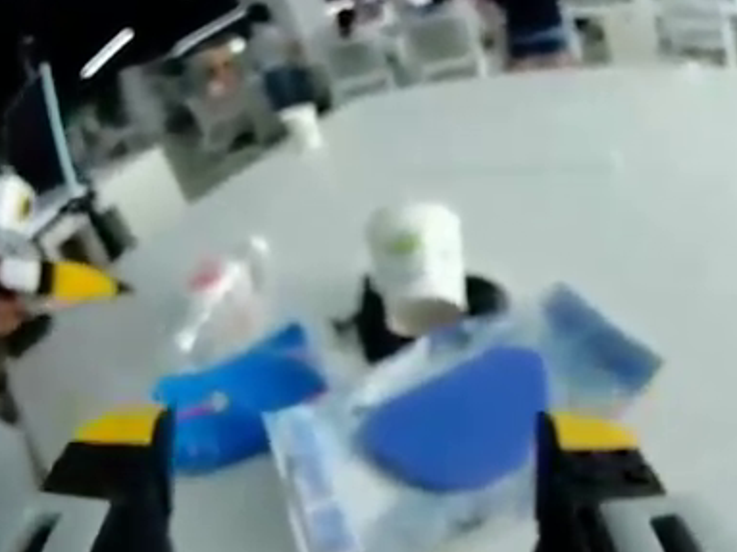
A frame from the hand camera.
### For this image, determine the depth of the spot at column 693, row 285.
That's 23.9 centimetres.

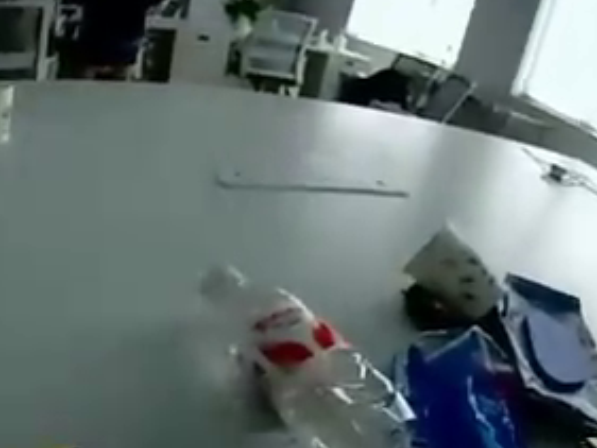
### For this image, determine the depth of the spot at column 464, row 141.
That's 125.1 centimetres.

